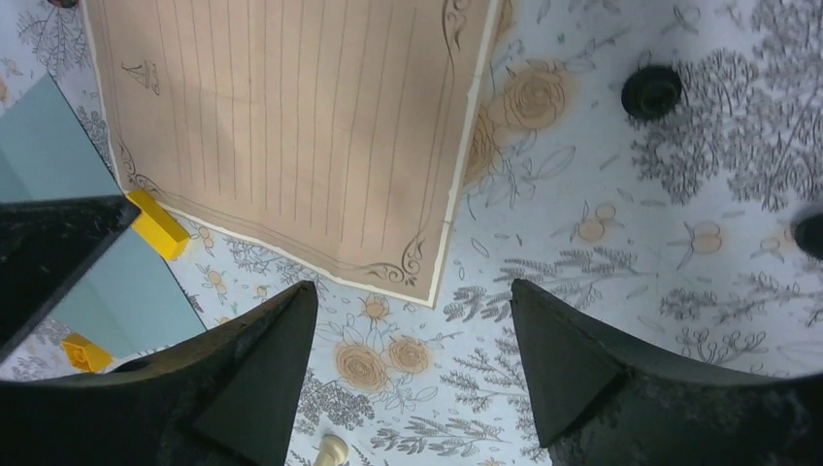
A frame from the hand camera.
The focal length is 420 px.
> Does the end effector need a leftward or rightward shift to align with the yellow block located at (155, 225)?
left
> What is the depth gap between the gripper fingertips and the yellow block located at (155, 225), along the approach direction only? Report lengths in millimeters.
Around 114 millimeters forward.
